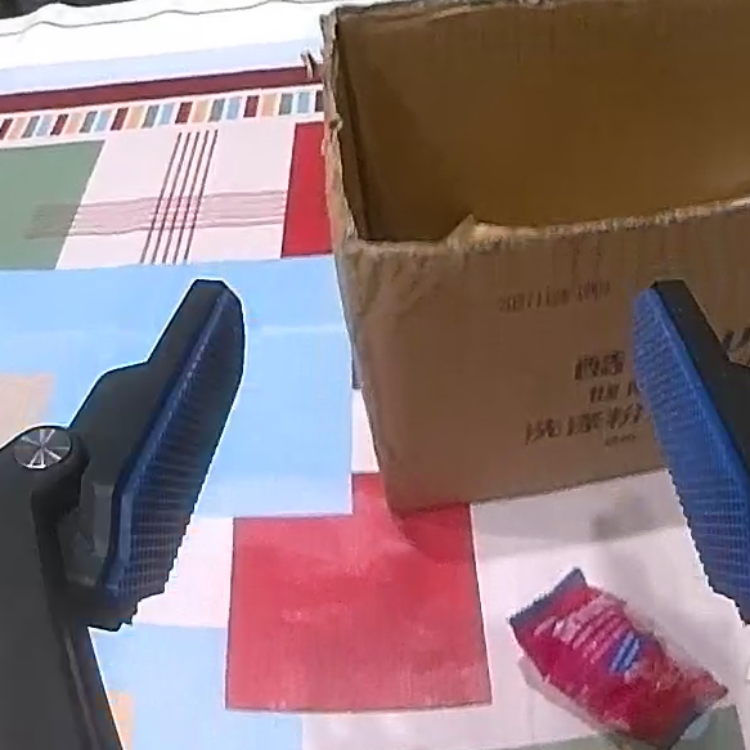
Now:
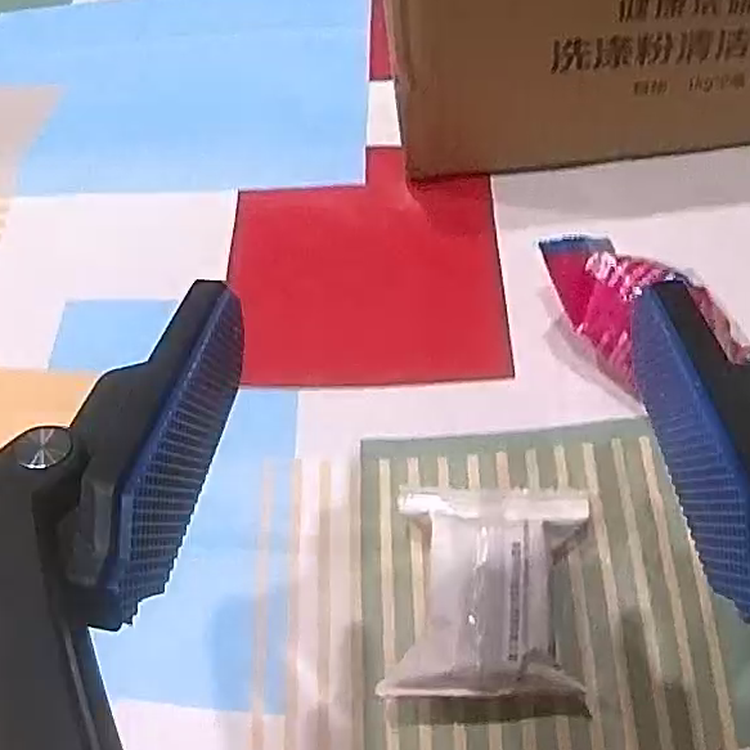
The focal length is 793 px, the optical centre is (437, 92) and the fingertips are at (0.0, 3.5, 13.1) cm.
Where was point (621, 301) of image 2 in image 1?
[586, 661]
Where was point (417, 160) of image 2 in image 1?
[399, 497]
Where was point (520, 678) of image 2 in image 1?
out of view
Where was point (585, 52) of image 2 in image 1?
[557, 426]
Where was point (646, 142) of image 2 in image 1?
[619, 468]
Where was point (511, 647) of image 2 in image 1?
out of view
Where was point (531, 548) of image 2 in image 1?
out of view
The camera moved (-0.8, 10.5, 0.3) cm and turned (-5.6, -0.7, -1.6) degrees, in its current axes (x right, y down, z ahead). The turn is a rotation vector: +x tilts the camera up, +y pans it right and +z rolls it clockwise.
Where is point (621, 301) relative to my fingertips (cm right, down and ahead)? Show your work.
Same point in image 1: (586, 661)
Lens distortion: too large to triangulate
Estimated depth ≈ 21.9 cm
Right of the camera ≈ 5.3 cm
Down from the camera ≈ 6.0 cm
Offset = (right, down, depth) - fingertips = (5.3, 6.0, 21.9) - (0.0, 3.5, 13.1) = (5.3, 2.5, 8.8) cm
Between the fingers? no
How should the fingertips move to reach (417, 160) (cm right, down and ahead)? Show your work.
Same point in image 1: (399, 497)
Lens distortion: too large to triangulate
Estimated depth ≈ 29.0 cm
Right of the camera = (x - centre x) × depth / focal length = (417 - 437) × 29.0 / 793 = -0.7 cm
Down from the camera = (y - centre y) × depth / focal length = (160 - 92) × 29.0 / 793 = 2.5 cm
Offset = (right, down, depth) - fingertips = (-0.7, 2.5, 29.0) - (0.0, 3.5, 13.1) = (-0.7, -1.0, 15.9) cm
Between the fingers? no
